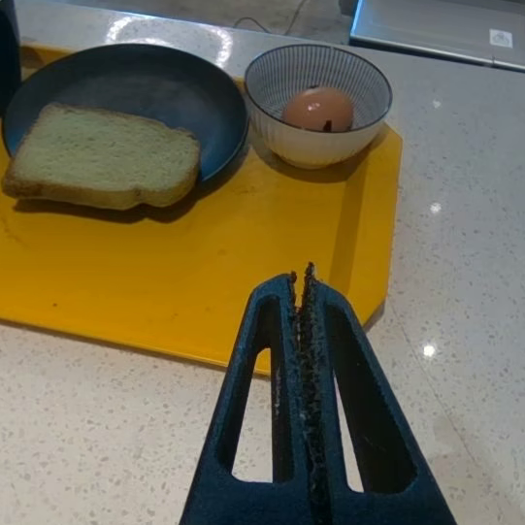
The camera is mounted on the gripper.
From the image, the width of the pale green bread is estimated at 14 cm.
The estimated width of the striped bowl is 11 cm.
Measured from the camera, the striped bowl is 51 cm away.
